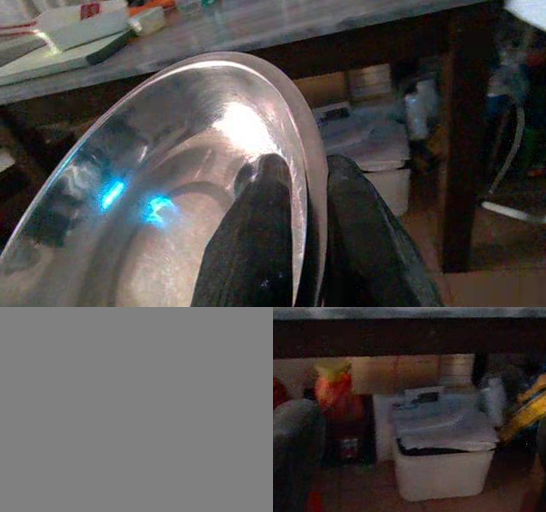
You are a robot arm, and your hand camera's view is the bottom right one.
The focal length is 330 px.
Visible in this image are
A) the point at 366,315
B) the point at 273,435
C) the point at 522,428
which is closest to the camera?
the point at 273,435

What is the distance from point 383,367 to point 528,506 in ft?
1.981

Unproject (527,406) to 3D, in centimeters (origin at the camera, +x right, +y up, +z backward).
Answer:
(38.5, 0.8, -107.9)

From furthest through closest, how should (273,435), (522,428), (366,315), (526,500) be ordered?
(522,428)
(526,500)
(366,315)
(273,435)

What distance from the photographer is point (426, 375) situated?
3.687 ft

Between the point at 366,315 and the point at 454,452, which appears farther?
the point at 454,452

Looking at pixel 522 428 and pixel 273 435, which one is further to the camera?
pixel 522 428

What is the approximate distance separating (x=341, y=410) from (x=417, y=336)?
686mm

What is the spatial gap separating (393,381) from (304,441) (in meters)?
1.041

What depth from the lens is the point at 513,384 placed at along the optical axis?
1.197m

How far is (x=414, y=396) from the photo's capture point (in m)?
1.132

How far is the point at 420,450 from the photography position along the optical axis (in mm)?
1015

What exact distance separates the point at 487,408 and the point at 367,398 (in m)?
0.424

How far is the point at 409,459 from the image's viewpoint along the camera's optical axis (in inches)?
40.06

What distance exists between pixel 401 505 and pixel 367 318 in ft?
2.474

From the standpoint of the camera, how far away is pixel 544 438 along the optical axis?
99 mm

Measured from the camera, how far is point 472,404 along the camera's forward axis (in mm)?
1145

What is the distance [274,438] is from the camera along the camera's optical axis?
0.246ft

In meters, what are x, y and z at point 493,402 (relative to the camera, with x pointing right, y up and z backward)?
(0.293, 0.022, -1.158)

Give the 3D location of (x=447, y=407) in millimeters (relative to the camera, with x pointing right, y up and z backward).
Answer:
(130, 5, -1127)

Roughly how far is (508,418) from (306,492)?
3.726 feet

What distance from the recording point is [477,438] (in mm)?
1023
